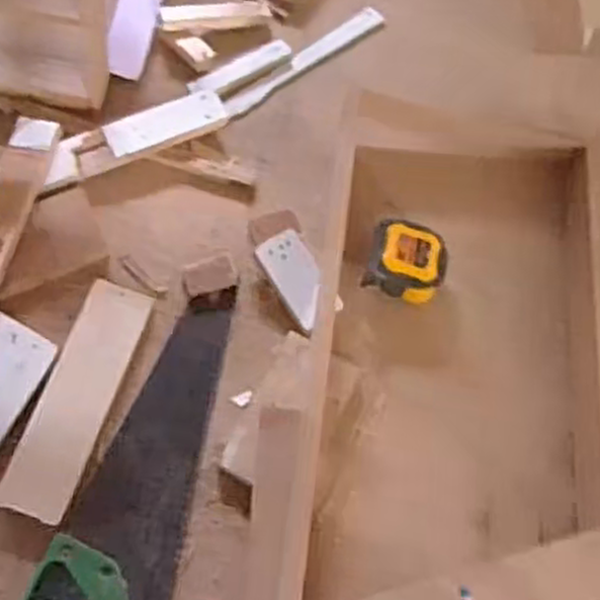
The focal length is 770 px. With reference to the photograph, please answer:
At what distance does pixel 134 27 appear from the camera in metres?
0.879

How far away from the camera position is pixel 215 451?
2.479 feet

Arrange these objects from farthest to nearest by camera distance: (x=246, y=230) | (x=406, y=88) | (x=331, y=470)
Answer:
1. (x=406, y=88)
2. (x=246, y=230)
3. (x=331, y=470)

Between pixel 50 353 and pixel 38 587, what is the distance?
20.5 centimetres

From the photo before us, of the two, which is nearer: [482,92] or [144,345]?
[144,345]

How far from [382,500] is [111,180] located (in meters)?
0.427

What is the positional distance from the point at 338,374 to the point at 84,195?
32.9 centimetres

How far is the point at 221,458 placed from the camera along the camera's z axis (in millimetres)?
753

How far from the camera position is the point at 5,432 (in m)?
0.713

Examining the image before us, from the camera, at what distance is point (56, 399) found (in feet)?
2.412

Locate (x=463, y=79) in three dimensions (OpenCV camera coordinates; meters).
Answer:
(0.196, -0.267, 0.938)

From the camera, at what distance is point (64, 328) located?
76.2 centimetres

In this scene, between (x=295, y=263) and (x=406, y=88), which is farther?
(x=406, y=88)

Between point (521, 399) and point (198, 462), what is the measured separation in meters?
0.326

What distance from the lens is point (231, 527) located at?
0.728 metres

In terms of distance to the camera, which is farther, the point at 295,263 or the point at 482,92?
the point at 482,92

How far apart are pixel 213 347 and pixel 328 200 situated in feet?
0.665

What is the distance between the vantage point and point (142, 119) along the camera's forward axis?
0.843m

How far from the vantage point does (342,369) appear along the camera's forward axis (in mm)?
777

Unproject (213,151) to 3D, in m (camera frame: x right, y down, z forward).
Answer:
(-0.101, -0.174, 0.884)

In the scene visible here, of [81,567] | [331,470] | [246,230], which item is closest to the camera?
[81,567]

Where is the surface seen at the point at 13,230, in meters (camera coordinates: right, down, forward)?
(-0.298, -0.072, 0.773)

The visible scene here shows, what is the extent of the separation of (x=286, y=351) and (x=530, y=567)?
28.0 cm
